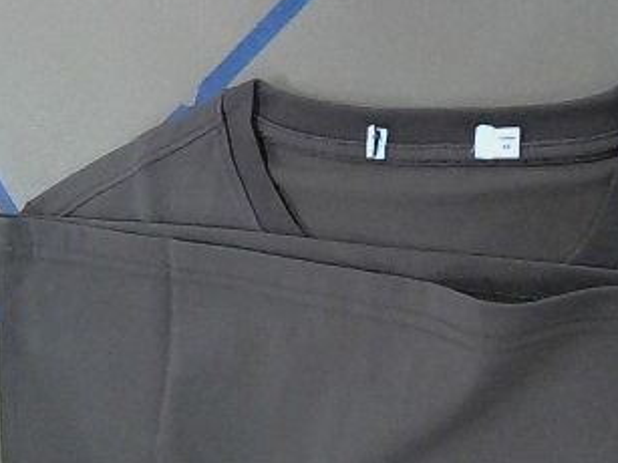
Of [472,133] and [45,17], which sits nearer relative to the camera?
[472,133]

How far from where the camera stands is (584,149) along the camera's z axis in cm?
34.1

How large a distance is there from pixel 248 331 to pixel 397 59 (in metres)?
0.141

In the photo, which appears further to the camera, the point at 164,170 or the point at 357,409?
the point at 164,170

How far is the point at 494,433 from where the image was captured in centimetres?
37.6

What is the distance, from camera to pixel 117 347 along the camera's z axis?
0.474 m

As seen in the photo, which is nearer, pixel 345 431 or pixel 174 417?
pixel 345 431

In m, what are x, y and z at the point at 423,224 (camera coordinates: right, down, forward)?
(0.047, -0.003, 0.382)

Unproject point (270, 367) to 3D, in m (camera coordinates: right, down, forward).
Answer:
(-0.017, 0.061, 0.426)

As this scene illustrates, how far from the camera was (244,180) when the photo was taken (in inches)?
16.71

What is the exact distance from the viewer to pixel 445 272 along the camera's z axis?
0.379 metres

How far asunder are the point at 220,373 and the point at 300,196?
0.094 m

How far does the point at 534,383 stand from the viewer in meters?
0.364

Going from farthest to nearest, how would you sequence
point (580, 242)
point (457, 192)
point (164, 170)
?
point (164, 170) → point (457, 192) → point (580, 242)

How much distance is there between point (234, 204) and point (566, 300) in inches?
6.24

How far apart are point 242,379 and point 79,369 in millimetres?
100

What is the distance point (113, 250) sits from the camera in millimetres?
471

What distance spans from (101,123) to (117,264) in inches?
2.73

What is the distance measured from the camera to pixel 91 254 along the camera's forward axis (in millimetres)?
478

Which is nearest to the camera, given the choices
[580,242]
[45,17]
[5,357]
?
[580,242]

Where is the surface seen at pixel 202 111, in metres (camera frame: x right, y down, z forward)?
(-0.048, -0.055, 0.432)

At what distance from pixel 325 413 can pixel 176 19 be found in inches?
7.58

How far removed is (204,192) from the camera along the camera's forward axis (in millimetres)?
438
